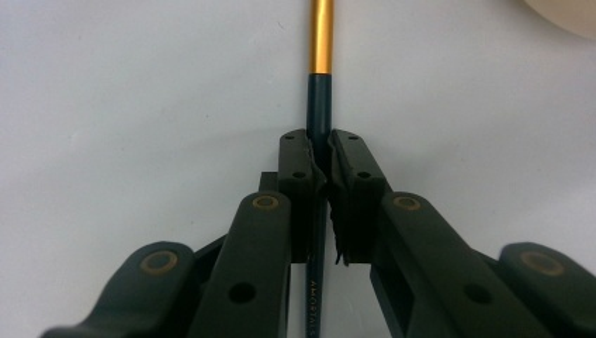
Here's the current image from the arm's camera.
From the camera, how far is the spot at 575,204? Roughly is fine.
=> Around 0.11 m.
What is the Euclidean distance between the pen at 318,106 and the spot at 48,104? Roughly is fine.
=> 0.09 m
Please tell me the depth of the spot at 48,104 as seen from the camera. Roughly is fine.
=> About 0.10 m from the camera.
